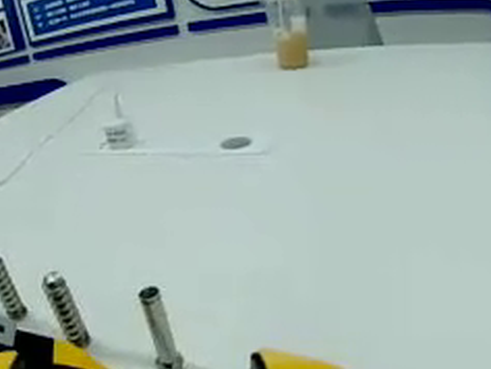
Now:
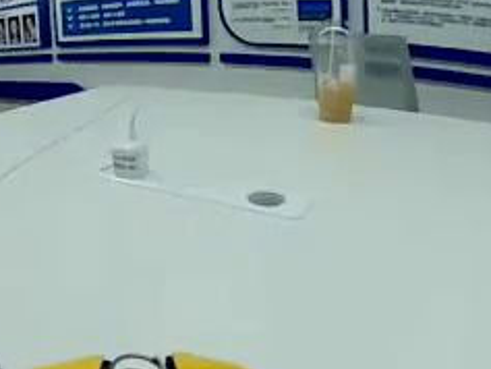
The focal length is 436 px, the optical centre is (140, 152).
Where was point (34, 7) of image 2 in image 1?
[1, 13]
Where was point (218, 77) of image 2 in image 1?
[189, 46]
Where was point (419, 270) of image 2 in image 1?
[364, 175]
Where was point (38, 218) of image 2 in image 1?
[55, 195]
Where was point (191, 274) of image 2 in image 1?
[182, 208]
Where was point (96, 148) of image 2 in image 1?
[89, 130]
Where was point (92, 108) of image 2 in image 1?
[77, 99]
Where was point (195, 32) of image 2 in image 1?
[160, 7]
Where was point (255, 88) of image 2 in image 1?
[227, 49]
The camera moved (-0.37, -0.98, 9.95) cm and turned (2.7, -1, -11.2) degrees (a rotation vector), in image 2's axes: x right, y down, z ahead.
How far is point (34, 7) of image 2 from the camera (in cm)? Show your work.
In image 1: (1, 13)
Lens distortion: too large to triangulate
Estimated depth: about 300.8 cm
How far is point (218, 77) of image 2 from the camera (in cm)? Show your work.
In image 1: (189, 46)
Lens distortion: small
With the camera's turn undone = (189, 46) rotated by (-2.7, 1, 11.2) degrees = (214, 79)
Parallax in x = 214 - 218 = -4 px, too small to triangulate
Estimated depth: about 235.4 cm
